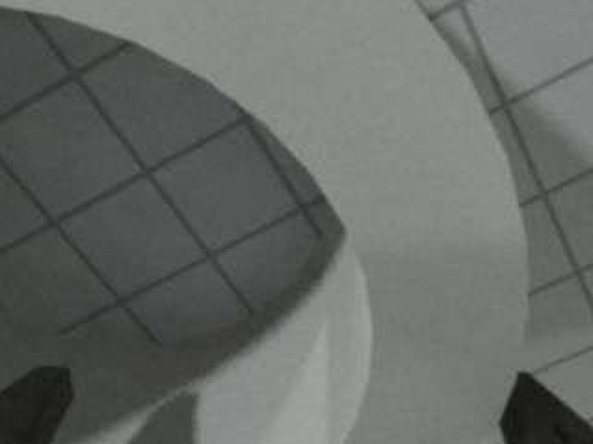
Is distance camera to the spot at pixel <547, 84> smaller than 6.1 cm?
no
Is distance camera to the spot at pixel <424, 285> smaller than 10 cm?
yes
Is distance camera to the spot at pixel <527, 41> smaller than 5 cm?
no
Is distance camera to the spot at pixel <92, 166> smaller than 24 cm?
yes
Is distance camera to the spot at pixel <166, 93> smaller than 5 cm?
no
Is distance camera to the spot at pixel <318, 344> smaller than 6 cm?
no
